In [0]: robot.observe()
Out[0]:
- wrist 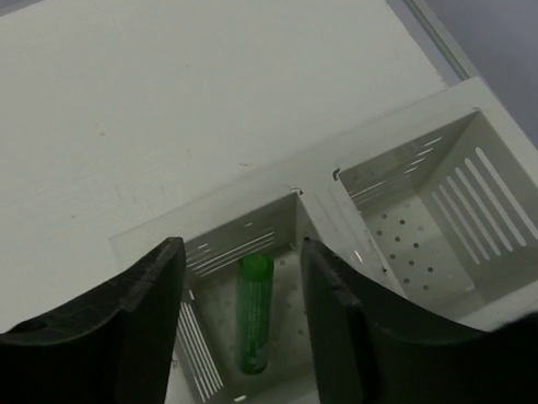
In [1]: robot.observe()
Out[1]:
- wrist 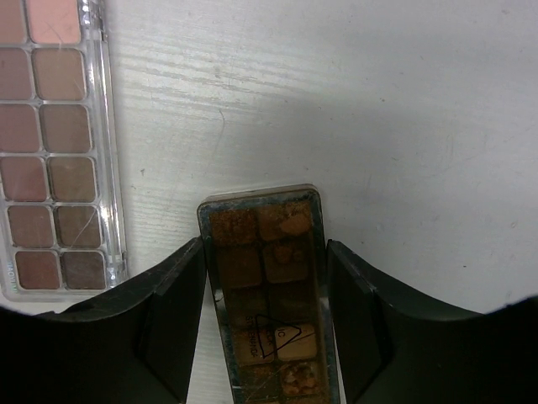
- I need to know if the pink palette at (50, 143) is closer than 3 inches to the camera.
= no
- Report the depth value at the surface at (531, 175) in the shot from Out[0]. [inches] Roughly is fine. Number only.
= 7
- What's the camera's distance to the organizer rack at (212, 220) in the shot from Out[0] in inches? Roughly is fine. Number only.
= 7
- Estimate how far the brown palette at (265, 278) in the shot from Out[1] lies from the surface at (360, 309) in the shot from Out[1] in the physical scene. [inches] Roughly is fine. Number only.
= 2
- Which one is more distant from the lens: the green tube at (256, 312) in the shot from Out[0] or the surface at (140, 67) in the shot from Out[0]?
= surface at (140, 67) in the shot from Out[0]
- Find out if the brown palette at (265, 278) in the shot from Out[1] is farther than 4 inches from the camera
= yes
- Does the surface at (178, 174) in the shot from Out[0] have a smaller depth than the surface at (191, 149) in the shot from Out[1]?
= no
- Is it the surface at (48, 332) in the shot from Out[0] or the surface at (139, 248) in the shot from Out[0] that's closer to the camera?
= surface at (48, 332) in the shot from Out[0]
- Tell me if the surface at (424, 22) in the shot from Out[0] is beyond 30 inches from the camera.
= no
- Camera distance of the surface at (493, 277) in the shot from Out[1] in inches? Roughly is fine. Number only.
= 6
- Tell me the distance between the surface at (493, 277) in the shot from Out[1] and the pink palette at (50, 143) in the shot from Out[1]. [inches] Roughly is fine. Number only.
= 8
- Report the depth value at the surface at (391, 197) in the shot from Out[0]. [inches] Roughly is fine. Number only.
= 11
